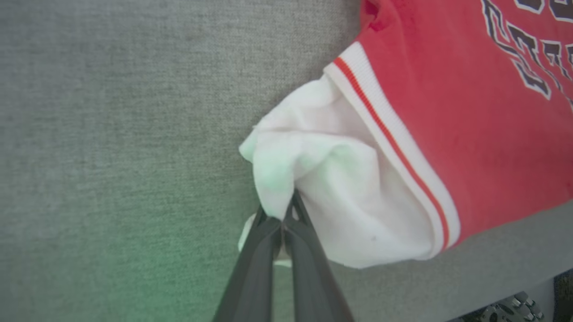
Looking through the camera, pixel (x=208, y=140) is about 10 centimeters away.
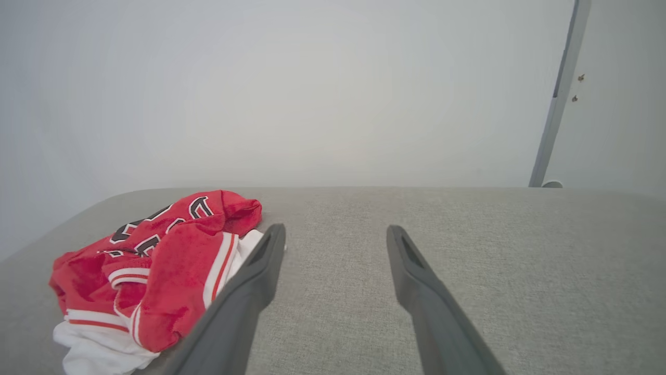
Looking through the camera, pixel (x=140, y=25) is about 53 centimeters away.
